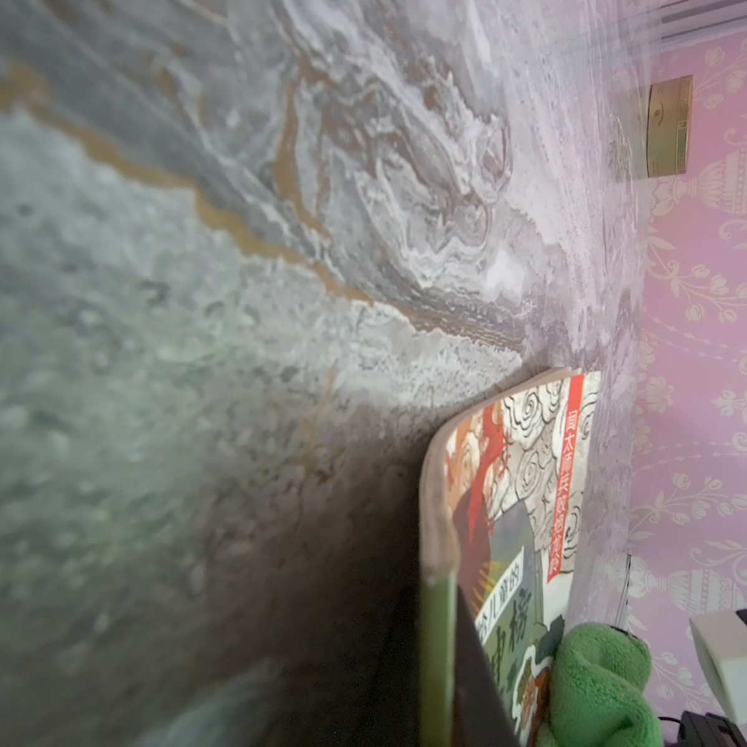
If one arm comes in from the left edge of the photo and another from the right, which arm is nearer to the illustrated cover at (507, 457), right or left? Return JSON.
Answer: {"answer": "right"}
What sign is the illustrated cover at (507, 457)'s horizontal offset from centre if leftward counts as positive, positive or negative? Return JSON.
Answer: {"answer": "negative"}
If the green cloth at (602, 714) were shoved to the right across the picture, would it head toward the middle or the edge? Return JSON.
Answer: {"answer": "the edge"}
